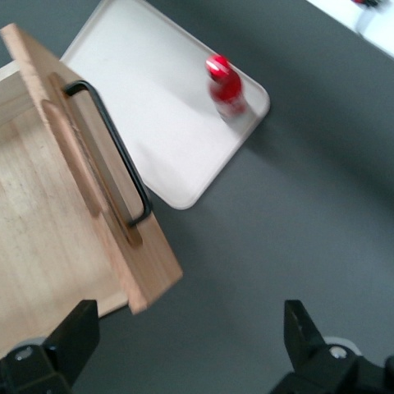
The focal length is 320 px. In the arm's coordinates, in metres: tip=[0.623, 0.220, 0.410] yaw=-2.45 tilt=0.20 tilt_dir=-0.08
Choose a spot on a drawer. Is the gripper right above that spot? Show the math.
Drawer: pixel (23, 221)
Going straight down, the gripper lands at: (238, 229)
Error right in the picture ≈ -0.240 m
Error up in the picture ≈ 0.032 m
Picture right, in the arm's axes = (cos(yaw), sin(yaw)) = (cos(-2.45), sin(-2.45)) = (-0.770, -0.638)
Picture up, in the arm's axes = (-sin(yaw), cos(yaw)) = (0.638, -0.770)
Move = error right · picture right + error up · picture up = -0.240 · (-0.770, -0.638) + 0.032 · (0.638, -0.770) = (0.205, 0.128) m
Target = tip + move = (0.623, 0.220) + (0.205, 0.128) = (0.828, 0.348) m
Distance to move = √(0.205² + 0.128²) = 0.242 m
Lined up (within 0.02 m)? 0.242 ≥ 0.02, so no
